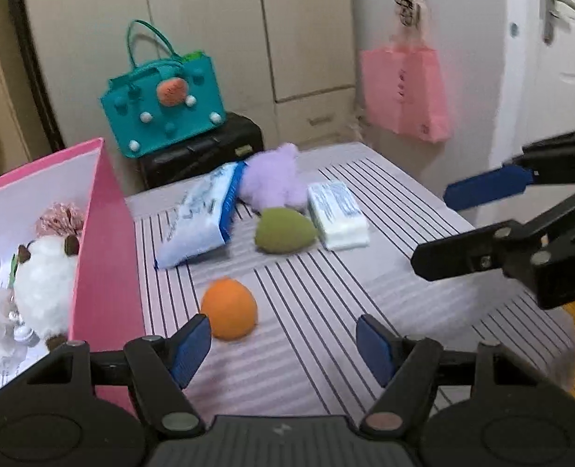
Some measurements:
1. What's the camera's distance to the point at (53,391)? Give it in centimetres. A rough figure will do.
The depth is 6 cm.
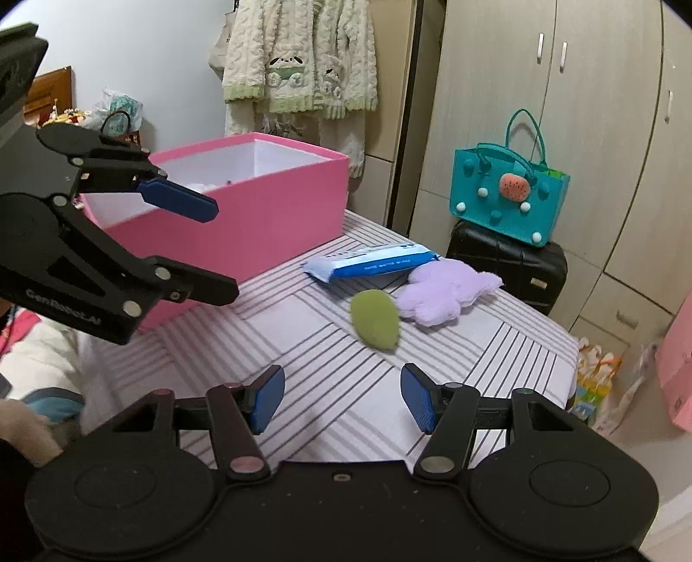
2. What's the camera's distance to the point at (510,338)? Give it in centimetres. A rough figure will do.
The depth is 29 cm.
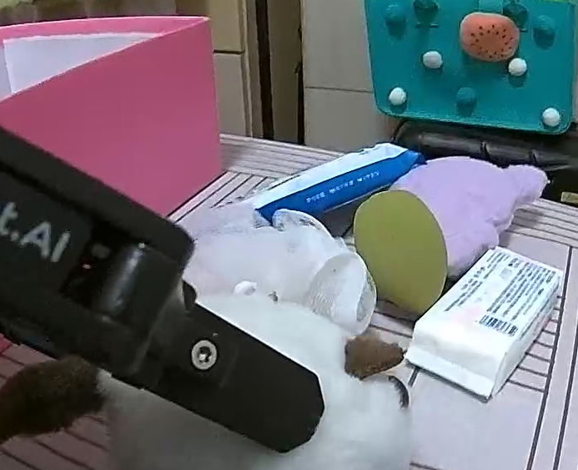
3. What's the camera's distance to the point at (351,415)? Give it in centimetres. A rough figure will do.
The depth is 13 cm.
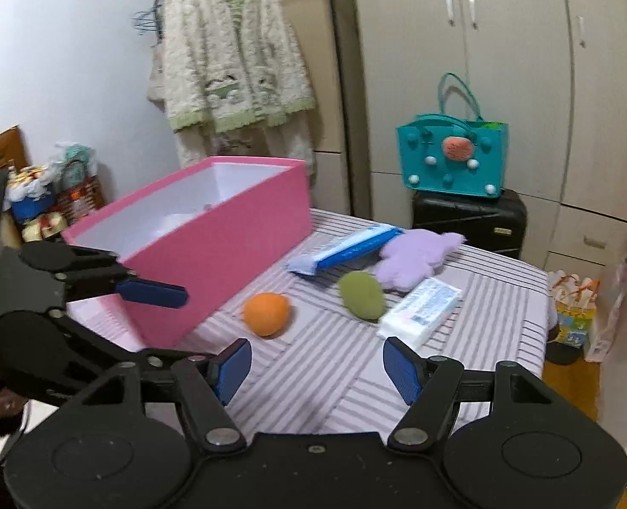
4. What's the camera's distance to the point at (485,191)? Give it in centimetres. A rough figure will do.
The depth is 76 cm.
